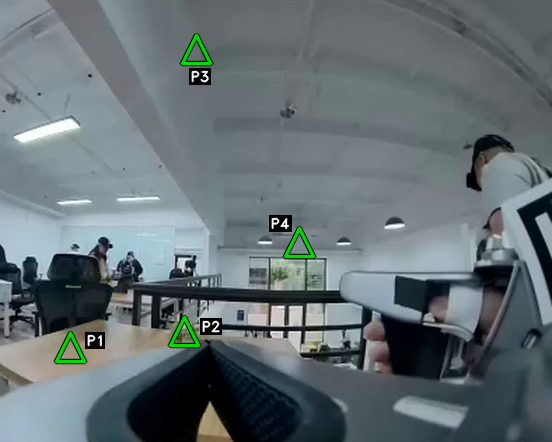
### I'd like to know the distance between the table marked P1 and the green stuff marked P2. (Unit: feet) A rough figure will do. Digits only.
2

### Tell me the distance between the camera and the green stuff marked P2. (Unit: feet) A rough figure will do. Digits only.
3

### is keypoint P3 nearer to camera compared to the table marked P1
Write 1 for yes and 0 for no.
0

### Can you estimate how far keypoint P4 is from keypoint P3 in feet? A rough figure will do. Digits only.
20

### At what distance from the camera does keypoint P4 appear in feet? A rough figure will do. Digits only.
24

